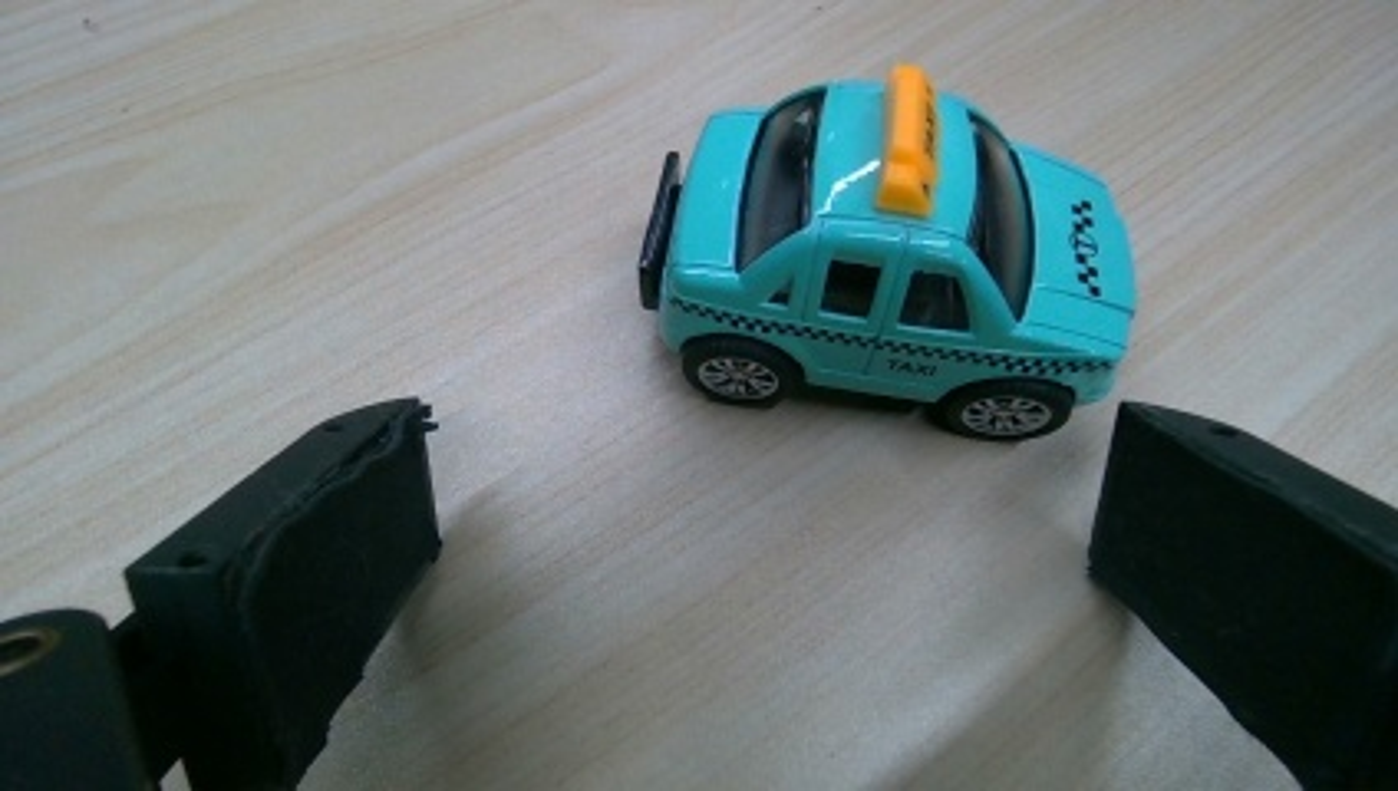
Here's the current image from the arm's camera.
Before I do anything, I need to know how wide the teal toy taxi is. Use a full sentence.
Side to side, the width of the teal toy taxi is about 1.7 in.
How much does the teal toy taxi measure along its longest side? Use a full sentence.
The longest visible dimension of the teal toy taxi is 2.6 in.
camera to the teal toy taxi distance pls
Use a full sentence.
The distance from the camera to the teal toy taxi is 3.4 in.
